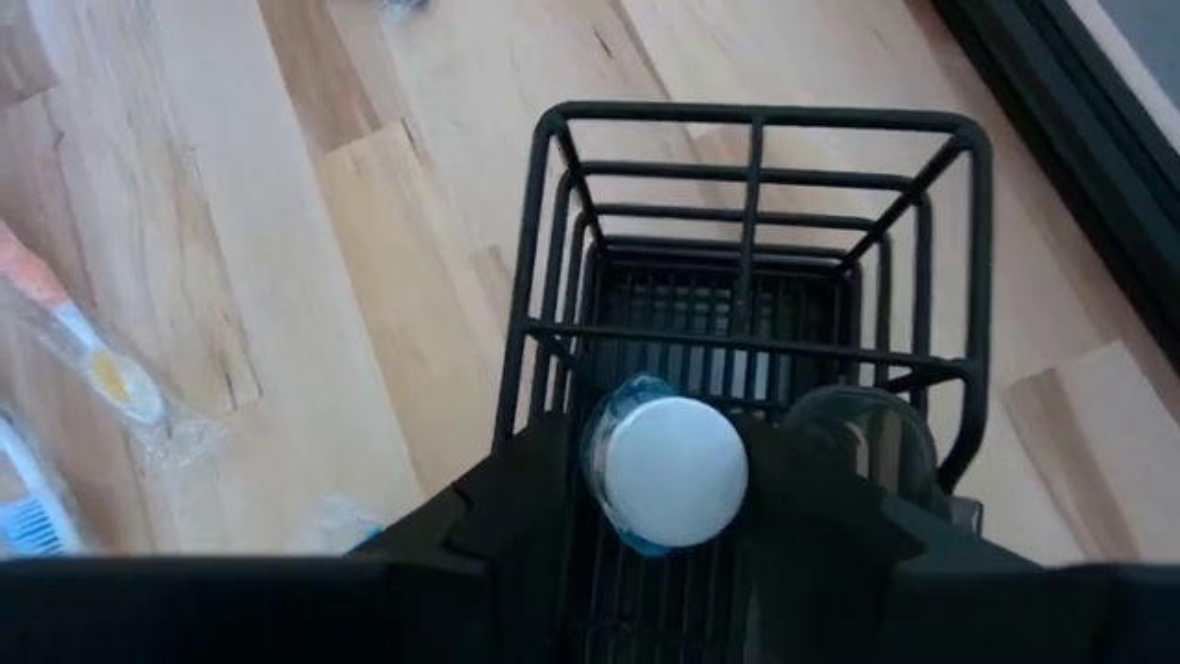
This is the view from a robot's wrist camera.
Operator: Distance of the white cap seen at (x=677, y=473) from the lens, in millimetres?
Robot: 78 mm
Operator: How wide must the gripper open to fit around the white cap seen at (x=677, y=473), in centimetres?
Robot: 2 cm
